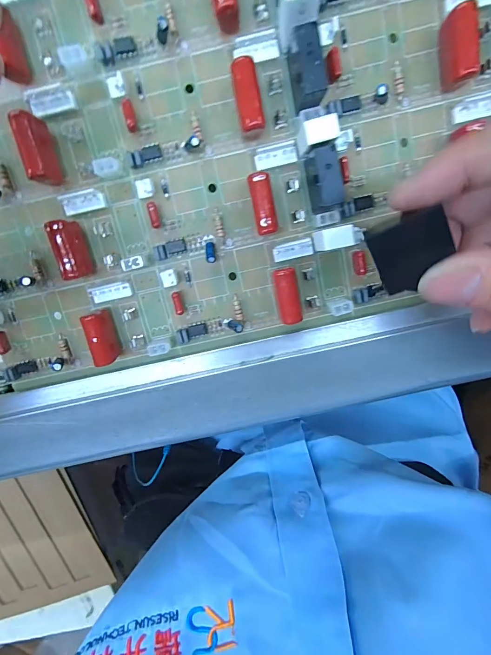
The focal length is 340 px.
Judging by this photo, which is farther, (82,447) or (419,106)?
(82,447)

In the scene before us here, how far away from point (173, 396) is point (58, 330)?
71mm

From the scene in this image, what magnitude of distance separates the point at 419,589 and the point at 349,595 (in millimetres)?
31

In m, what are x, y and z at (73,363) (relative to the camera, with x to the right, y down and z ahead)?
(-0.094, 0.020, 0.188)

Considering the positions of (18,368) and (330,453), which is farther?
(330,453)

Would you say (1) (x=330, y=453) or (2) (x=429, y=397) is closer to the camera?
(1) (x=330, y=453)

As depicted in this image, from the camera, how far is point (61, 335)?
0.18 m

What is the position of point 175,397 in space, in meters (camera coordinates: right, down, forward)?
(-0.037, 0.036, 0.180)

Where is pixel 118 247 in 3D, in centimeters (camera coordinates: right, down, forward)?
(-6.4, -4.0, 17.4)

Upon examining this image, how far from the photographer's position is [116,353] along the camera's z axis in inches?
6.97

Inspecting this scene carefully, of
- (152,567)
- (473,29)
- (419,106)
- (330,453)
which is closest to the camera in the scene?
(473,29)

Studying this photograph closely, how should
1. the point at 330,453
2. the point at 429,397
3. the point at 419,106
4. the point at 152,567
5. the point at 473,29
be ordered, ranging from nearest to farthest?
the point at 473,29 → the point at 419,106 → the point at 152,567 → the point at 330,453 → the point at 429,397

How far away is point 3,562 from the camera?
0.49 metres

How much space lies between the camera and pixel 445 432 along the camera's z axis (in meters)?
0.31

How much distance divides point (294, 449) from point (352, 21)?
0.765 ft

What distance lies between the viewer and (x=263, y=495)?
0.20 metres

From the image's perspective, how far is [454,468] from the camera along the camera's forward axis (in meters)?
0.31

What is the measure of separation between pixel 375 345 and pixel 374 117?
110 mm

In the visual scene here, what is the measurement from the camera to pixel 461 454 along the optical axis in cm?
31.3

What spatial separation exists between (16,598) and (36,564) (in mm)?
65

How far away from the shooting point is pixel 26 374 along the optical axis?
0.615 feet

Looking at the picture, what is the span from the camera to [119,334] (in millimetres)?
183
